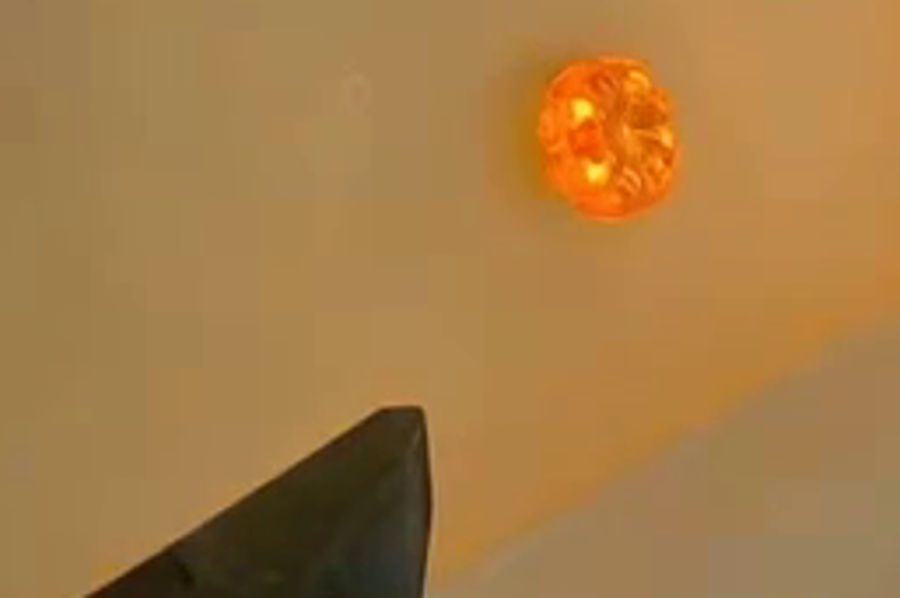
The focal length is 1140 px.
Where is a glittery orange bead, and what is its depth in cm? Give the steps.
Location: (604, 134)
Edges: (599, 57), (617, 217)
Size in the image = √((617 − 599)² + (217 − 57)²) = 161 px
Actual size ≈ 2.4 cm
Distance from the camera = focal length × actual size ÷ size in the image = 1140 × 2.4 ÷ 161 = 17.0 cm
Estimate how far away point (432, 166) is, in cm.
16.4
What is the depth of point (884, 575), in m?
0.179
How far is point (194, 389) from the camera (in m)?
0.157
